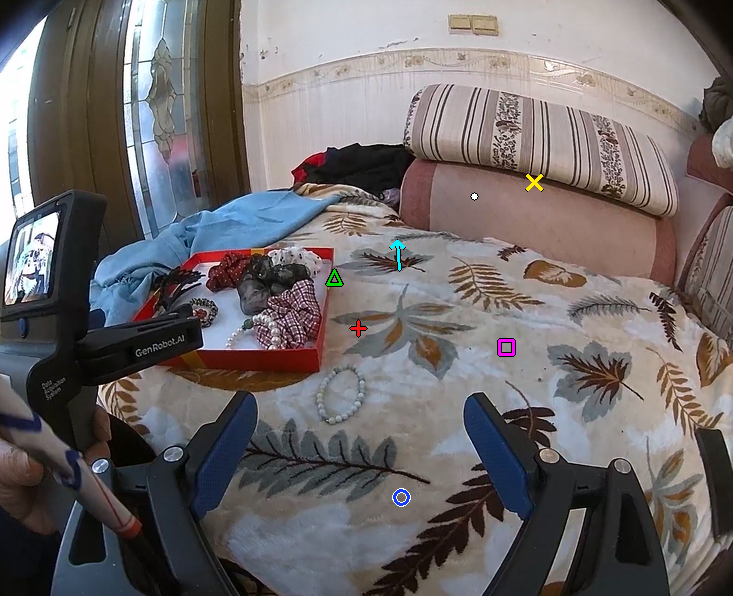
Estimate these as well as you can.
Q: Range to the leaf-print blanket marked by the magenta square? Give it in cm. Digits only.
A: 31.4
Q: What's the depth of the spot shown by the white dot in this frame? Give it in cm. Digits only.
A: 65.4
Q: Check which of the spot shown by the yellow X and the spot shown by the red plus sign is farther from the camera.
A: spot shown by the yellow X
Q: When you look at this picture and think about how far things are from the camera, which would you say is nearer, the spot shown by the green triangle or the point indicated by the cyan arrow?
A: spot shown by the green triangle
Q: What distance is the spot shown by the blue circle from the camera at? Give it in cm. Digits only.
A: 16.7
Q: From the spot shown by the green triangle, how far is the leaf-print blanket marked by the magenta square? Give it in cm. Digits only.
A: 27.6
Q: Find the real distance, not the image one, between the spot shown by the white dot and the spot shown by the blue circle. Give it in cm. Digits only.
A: 67.1
